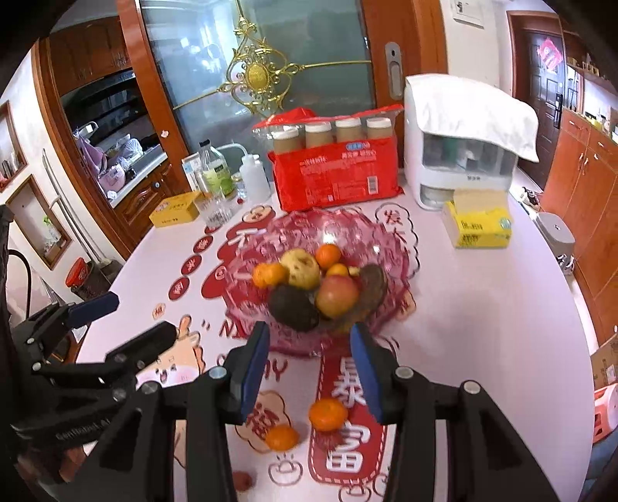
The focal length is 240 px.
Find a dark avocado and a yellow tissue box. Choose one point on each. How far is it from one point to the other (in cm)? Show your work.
Dark avocado: at (290, 306), depth ≈ 31.2 cm
Yellow tissue box: at (174, 209), depth ≈ 60.9 cm
Gap across the image ≈ 43.9 cm
Depth gap = 60.9 - 31.2 = 29.7 cm
Straight-line distance = √(gap across the image² + depth gap²) = √(43.9² + 29.7²) = 53.0 cm
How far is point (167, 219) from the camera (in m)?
0.629
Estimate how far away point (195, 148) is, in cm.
64.9
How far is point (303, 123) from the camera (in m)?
0.423
